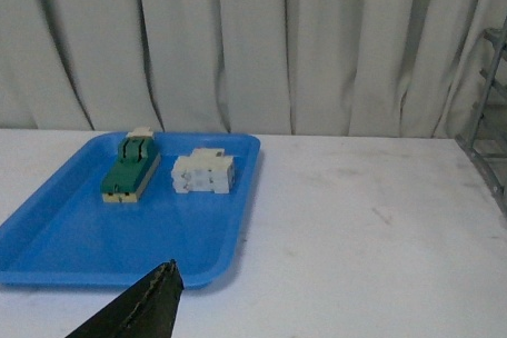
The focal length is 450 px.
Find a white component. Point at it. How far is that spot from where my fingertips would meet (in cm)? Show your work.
Where the fingertips would meet: at (352, 266), depth ≈ 10.2 cm
White component: at (204, 172), depth ≈ 58.2 cm
Forward = object depth - fingertip depth = 58.2 - 10.2 = 48.0 cm
Right of the fingertips ≈ -15.2 cm
Down from the fingertips ≈ -2.2 cm
Distance = √(forward² + right² + down²) = √(48.0² + (-15.2)² + (-2.2)²) = 50.4 cm
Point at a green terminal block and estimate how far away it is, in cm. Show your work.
Location: (130, 168)
Edge pixels: (115, 161), (150, 178)
Apparent size = √((150 - 115)² + (178 - 161)²) = 39 px
True size ≈ 5.4 cm
Depth = focal length · true size / apparent size = 450 · 5.4 / 39 = 62.3 cm
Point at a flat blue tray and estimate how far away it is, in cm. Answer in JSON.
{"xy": [70, 235], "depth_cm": 52.2}
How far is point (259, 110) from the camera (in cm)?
72.4
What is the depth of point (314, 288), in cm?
45.3
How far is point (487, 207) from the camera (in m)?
0.588
